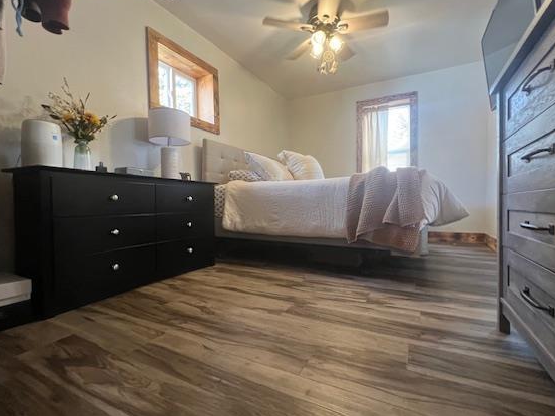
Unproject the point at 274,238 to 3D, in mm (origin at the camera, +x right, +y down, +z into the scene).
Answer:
(-12, 277, 2221)

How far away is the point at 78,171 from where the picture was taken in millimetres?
1338

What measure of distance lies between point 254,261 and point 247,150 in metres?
1.79

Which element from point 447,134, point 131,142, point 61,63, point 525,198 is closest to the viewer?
point 525,198

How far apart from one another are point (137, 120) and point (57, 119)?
24.3 inches

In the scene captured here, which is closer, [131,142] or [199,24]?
[131,142]

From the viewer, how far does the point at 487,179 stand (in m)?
3.12

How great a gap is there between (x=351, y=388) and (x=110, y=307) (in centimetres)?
124

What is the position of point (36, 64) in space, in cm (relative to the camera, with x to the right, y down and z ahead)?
(-146, -88, 163)

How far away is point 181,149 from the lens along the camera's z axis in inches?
103

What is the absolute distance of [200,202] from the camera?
2.06 m

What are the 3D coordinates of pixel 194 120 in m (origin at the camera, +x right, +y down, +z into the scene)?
(-0.88, -0.94, 2.76)

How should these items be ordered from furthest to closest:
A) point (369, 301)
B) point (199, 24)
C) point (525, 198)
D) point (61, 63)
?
point (199, 24) > point (61, 63) > point (369, 301) > point (525, 198)

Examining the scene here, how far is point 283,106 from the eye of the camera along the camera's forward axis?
14.5 feet

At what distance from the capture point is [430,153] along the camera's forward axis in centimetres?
348

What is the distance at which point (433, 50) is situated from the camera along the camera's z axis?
2.93 metres

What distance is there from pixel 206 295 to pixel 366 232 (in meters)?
1.09

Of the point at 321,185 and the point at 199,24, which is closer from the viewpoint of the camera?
the point at 321,185

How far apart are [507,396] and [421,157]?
351 cm

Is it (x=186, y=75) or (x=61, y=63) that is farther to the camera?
(x=186, y=75)

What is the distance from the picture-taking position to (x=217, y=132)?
305 cm

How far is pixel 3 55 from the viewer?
92 cm

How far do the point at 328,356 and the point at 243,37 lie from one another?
10.4 ft
